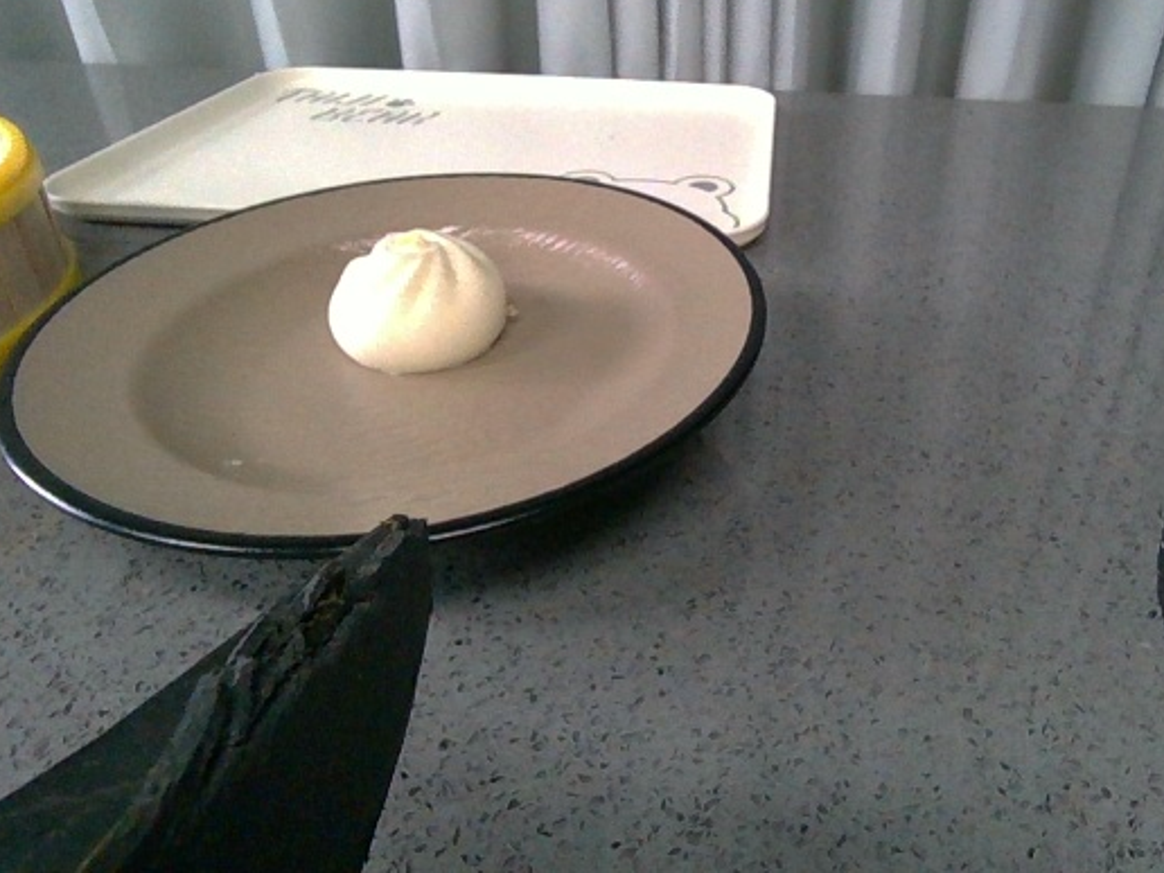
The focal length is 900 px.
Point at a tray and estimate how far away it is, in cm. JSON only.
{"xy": [547, 129], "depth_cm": 60.6}
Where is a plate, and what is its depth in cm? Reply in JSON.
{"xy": [614, 334], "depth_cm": 31.4}
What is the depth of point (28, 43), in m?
0.755
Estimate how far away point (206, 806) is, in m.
0.063
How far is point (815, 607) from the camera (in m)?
0.243
